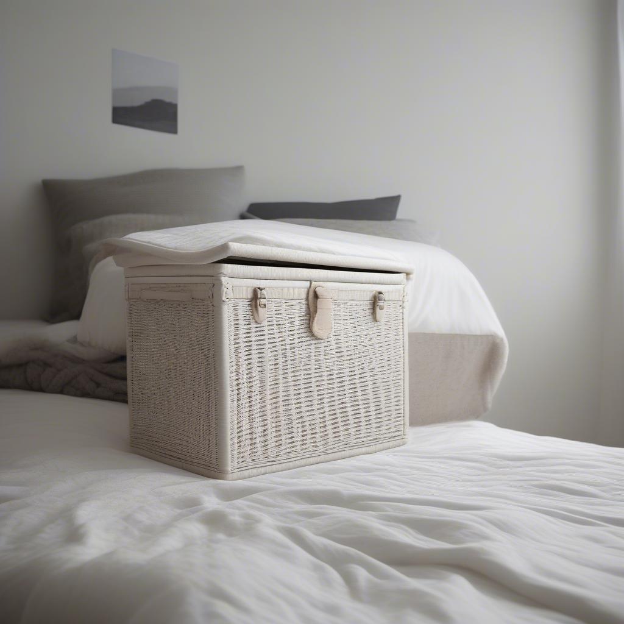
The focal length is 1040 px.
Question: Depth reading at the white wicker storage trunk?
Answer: 5.7 feet

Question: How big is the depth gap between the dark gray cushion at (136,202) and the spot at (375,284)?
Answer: 3.0 feet

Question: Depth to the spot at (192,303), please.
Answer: 5.7 feet

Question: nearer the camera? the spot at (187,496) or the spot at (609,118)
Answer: The spot at (187,496)

